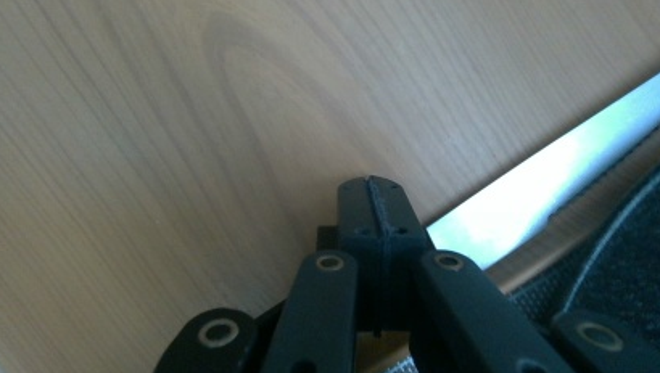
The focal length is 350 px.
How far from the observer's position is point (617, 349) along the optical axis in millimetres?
50

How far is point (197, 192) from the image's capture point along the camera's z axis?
117 mm

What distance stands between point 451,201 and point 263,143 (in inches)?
2.48

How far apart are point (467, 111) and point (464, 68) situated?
1.3 cm

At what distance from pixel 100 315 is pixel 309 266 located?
0.319 ft

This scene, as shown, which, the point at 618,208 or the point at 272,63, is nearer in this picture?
the point at 618,208

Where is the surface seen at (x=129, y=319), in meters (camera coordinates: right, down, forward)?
(-0.069, 0.046, 0.121)

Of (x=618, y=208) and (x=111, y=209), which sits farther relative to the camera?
(x=111, y=209)

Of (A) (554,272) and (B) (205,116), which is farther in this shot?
(B) (205,116)

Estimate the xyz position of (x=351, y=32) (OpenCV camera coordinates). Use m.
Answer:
(0.007, -0.048, 0.109)

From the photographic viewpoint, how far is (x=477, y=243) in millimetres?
106

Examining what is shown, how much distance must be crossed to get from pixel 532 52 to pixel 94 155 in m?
0.146

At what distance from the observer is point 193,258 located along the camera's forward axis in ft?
0.388

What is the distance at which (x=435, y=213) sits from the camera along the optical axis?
0.111 m

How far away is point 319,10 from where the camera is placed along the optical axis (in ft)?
0.360

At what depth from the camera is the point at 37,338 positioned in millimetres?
125

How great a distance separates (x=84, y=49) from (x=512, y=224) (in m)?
0.150

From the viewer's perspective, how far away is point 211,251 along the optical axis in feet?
0.385

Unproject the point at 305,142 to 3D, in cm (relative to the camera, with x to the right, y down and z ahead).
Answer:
(-0.8, -1.4, 11.3)

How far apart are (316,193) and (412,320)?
0.052 m

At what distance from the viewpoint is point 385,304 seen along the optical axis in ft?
0.246
